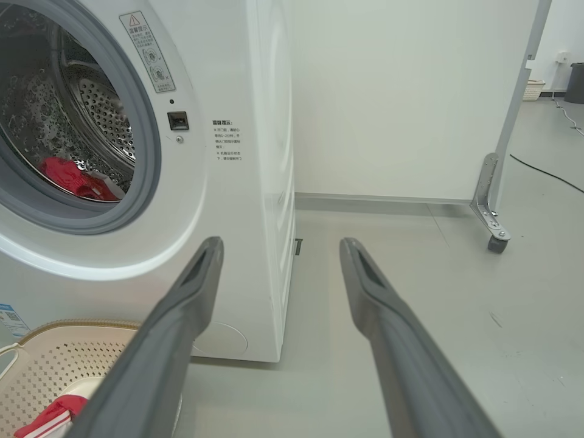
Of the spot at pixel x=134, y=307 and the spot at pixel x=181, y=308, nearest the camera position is the spot at pixel x=181, y=308.
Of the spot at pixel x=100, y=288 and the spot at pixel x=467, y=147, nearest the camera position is the spot at pixel x=100, y=288.
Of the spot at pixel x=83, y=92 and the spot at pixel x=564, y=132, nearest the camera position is the spot at pixel x=83, y=92.
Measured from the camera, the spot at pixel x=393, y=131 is 839 mm away.
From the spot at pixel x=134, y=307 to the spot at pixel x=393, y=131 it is 754 mm.
